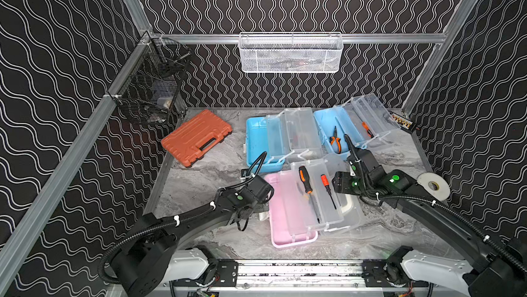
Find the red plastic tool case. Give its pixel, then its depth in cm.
(189, 142), 102.8 cm
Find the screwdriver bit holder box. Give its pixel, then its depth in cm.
(406, 124), 113.6 cm
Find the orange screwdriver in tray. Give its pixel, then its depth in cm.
(363, 124), 103.5 cm
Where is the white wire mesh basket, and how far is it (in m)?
(280, 49), 0.608 m
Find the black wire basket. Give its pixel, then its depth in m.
(152, 83), 0.968 m
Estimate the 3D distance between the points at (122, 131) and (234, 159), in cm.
42.7
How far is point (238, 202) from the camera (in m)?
0.620
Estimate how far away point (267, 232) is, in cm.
84.3
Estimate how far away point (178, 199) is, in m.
0.928
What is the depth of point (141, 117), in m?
0.907
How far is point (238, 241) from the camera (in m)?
0.826
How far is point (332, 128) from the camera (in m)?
1.134
